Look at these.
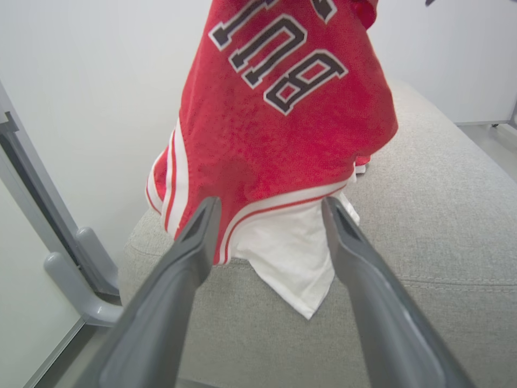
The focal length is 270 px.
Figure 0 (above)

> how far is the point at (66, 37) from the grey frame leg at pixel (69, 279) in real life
About 0.500 m
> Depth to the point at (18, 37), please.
About 0.459 m
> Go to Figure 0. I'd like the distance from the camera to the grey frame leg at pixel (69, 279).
About 0.566 m
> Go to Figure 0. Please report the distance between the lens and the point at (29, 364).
About 0.491 m
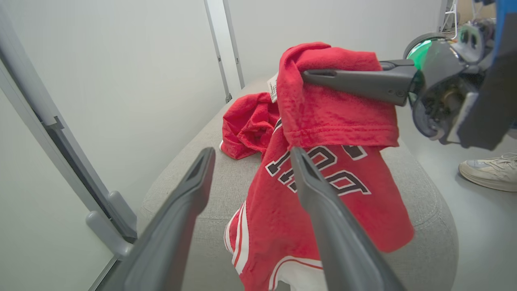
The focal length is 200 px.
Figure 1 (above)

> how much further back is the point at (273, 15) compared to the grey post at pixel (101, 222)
About 0.569 m
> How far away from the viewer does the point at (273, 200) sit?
About 0.180 m
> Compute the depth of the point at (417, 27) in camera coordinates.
About 1.034 m
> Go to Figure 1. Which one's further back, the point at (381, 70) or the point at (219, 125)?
The point at (219, 125)
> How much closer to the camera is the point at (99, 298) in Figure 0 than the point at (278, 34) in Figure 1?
0.544 m
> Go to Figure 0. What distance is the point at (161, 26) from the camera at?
About 0.818 m
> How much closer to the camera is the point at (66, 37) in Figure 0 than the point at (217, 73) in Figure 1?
0.841 m
